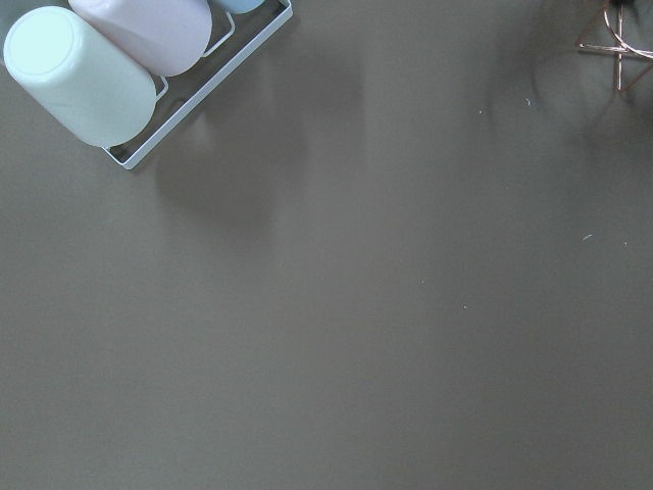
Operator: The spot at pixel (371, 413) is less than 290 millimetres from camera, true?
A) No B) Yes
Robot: A)
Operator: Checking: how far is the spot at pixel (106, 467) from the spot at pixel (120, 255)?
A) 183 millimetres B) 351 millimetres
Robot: A)
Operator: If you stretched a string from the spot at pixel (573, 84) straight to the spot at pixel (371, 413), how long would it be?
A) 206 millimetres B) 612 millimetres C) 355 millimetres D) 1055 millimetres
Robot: C)
